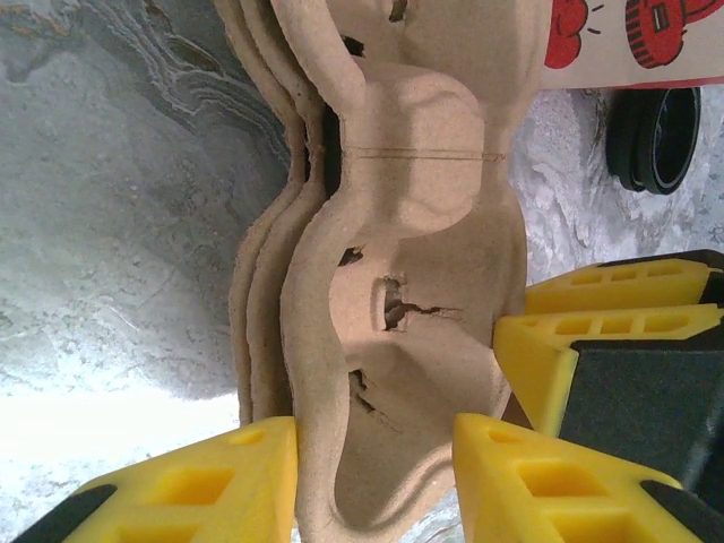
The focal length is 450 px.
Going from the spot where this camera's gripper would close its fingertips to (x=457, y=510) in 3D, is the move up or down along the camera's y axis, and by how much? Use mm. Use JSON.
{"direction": "down", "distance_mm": 122}

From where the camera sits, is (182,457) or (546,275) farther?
(546,275)

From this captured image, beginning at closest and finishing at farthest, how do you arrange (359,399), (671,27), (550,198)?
(359,399) → (671,27) → (550,198)

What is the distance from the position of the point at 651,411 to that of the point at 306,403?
0.086m

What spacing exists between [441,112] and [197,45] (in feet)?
0.232

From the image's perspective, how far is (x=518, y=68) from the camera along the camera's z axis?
5.27 inches

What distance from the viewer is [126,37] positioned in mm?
110

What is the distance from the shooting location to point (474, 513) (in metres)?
0.077

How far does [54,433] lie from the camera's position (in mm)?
117

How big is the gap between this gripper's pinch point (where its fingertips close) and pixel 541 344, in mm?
61

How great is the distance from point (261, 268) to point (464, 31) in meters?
0.101

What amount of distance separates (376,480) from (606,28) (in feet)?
0.722

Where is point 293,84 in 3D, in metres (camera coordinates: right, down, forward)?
(-0.016, -0.041, 0.096)

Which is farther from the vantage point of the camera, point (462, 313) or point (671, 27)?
point (671, 27)

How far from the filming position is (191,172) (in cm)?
12.8

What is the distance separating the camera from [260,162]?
142 mm

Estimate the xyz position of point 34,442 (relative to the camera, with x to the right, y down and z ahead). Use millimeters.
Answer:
(-87, 45, 115)

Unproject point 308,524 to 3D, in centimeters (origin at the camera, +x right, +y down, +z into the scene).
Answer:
(-1.3, 5.5, 9.7)

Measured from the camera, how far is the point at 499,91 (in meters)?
0.135

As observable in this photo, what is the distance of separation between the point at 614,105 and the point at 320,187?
31.6 centimetres

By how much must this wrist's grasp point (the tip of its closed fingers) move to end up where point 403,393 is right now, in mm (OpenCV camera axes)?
(12, 10, 71)

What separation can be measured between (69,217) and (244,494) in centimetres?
8.7

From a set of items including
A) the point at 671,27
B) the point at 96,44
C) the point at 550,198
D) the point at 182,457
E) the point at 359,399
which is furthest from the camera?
the point at 550,198

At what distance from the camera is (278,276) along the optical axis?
9.5 centimetres

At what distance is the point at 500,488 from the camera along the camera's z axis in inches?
2.45

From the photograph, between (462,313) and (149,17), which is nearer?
(149,17)

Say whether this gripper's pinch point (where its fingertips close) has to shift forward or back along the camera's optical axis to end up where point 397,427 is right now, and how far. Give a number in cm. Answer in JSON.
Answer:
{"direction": "forward", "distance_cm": 5.5}
